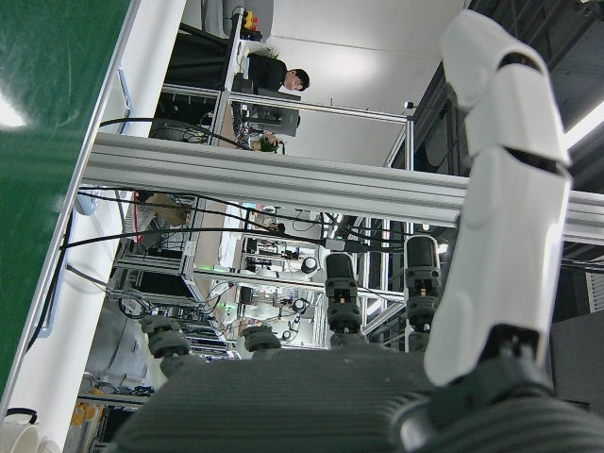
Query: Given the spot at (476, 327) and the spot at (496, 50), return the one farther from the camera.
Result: the spot at (496, 50)
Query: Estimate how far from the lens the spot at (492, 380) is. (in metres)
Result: about 0.090 m
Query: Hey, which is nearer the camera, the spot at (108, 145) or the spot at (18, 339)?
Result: the spot at (18, 339)
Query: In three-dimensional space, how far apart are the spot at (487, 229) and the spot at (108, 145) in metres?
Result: about 0.545 m
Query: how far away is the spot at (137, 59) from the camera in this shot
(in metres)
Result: about 1.145 m
